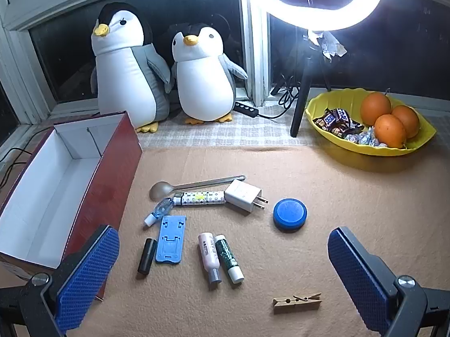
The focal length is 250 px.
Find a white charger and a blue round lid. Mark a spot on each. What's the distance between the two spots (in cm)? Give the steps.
White charger: at (244, 196), depth ~ 37.0 cm
Blue round lid: at (290, 215), depth ~ 34.5 cm
Gap across the image ~ 7.1 cm
Depth gap = 37.0 - 34.5 = 2.5 cm
Distance = sqrt(gap across the image**2 + depth gap**2) = sqrt(7.1**2 + 2.5**2) = 7.5 cm
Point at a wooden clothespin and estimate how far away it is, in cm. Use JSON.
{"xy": [297, 303], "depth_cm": 25.1}
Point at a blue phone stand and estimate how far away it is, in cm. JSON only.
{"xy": [171, 238], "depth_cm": 34.5}
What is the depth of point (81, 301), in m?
0.070
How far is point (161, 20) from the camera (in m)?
0.524
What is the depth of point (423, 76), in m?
0.510
